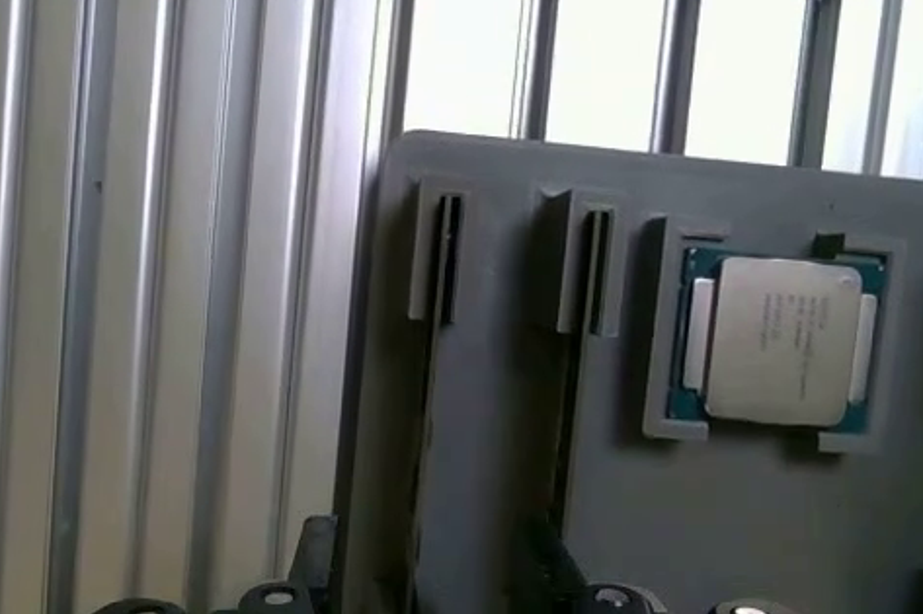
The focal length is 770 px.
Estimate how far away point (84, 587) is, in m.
0.220
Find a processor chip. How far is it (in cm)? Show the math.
Position in the image: (787, 312)
Endpoints: (774, 421), (794, 260)
Apparent size = √((794 − 774)² + (421 − 260)²) = 162 px
Actual size ≈ 4.2 cm
Distance from the camera = focal length × actual size / apparent size = 770 × 4.2 / 162 = 20.0 cm
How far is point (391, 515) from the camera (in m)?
0.216
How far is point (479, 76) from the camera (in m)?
0.213
